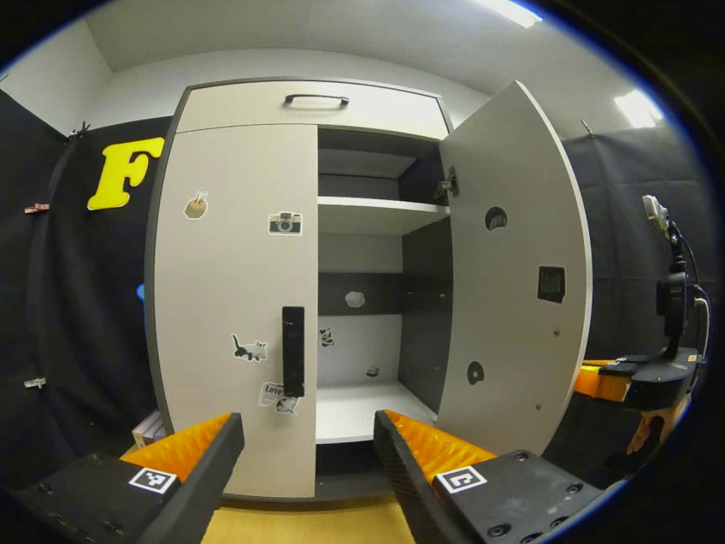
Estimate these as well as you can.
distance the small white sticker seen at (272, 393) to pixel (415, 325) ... 15.5 inches.
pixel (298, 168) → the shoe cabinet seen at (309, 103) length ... 6.8 inches.
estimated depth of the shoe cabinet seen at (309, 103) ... 16.4 inches.
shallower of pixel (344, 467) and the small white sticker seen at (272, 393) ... The small white sticker seen at (272, 393).
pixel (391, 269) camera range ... 29.3 inches.
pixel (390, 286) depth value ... 29.1 inches.
